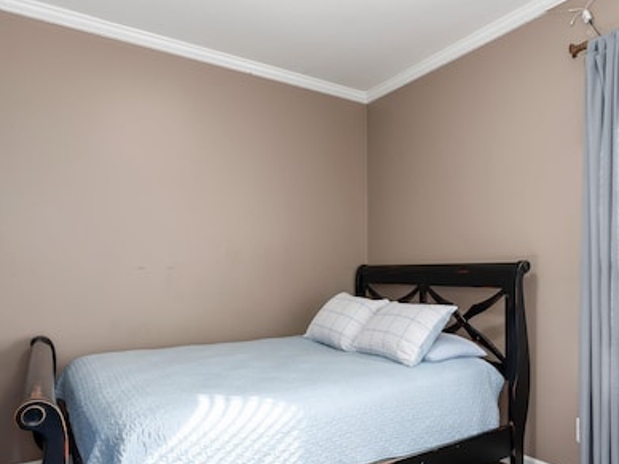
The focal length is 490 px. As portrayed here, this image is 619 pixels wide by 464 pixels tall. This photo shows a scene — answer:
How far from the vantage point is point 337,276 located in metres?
4.05

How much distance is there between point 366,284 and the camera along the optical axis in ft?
13.0

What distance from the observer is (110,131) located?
3270 mm

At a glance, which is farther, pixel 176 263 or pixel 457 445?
pixel 176 263

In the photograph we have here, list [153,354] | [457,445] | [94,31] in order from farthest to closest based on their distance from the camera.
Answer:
[94,31] → [153,354] → [457,445]

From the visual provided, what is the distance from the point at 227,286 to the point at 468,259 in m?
1.71

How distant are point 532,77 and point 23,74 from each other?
2.93 metres

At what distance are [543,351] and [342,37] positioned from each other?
2.34m

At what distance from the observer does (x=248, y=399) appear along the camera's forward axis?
1.88 metres

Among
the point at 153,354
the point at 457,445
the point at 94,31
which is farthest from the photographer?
the point at 94,31

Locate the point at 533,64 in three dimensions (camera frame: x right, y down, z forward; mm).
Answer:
(1297, -960, 2784)

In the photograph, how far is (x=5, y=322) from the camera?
2895 mm

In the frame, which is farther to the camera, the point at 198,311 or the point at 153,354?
the point at 198,311

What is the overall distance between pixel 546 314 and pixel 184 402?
1973 millimetres

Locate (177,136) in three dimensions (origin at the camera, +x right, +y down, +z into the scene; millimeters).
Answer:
(-878, -637, 3479)

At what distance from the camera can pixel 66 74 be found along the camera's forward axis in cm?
317

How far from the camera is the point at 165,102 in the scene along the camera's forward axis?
3451 mm

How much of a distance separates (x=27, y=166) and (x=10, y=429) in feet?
4.98

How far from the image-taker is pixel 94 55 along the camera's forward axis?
10.7 ft

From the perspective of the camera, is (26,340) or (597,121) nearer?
(597,121)

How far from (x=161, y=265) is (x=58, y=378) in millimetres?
903

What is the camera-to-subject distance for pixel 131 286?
3.24m

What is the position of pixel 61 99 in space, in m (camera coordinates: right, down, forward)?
(-1.47, -0.78, 3.15)
